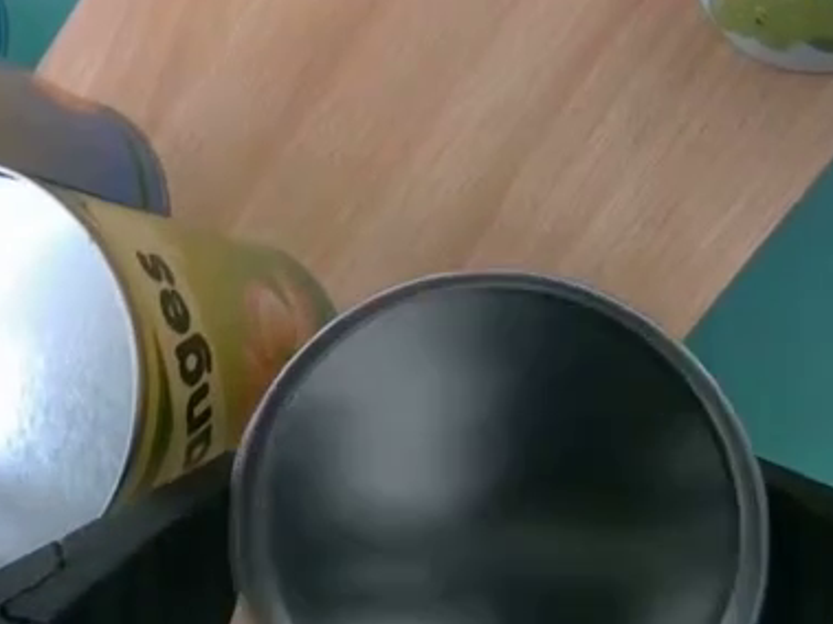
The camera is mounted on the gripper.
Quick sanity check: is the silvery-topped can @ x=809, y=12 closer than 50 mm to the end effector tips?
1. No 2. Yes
1
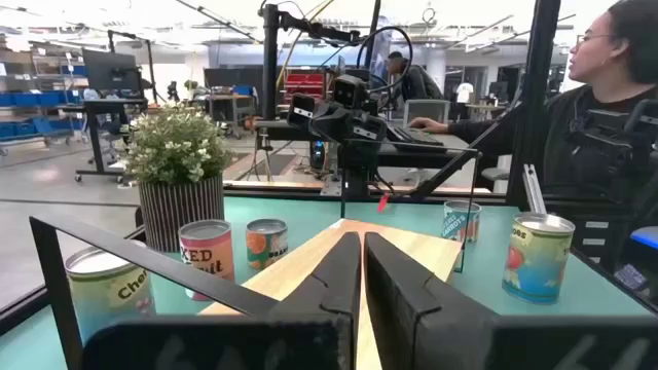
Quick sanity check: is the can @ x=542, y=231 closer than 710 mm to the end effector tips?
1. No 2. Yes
2
